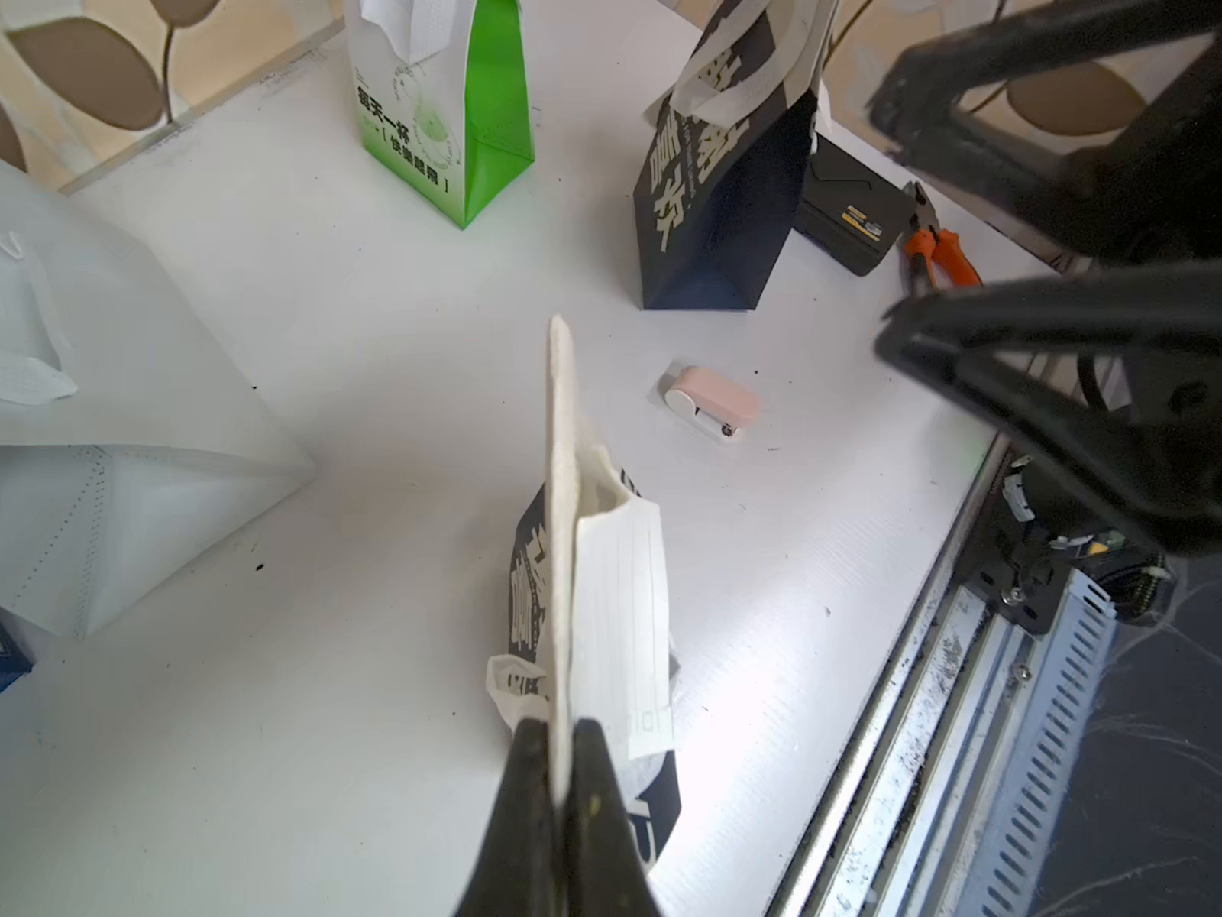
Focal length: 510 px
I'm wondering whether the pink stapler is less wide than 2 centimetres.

no

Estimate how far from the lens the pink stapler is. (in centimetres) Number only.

39.1

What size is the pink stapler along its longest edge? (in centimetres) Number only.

6.3

